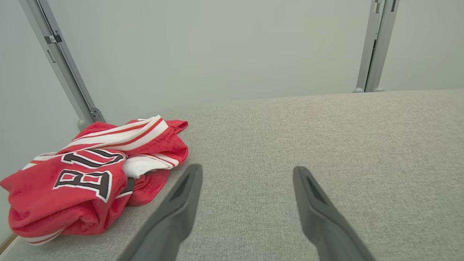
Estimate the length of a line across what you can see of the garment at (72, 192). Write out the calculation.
Physical span ≈ 24.4 cm
Edges: (11, 228), (186, 126)
Span in pixels = √((186 - 11)² + (228 - 126)²) = 203 px
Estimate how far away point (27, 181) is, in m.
0.21
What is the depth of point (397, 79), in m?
0.75
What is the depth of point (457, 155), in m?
0.25
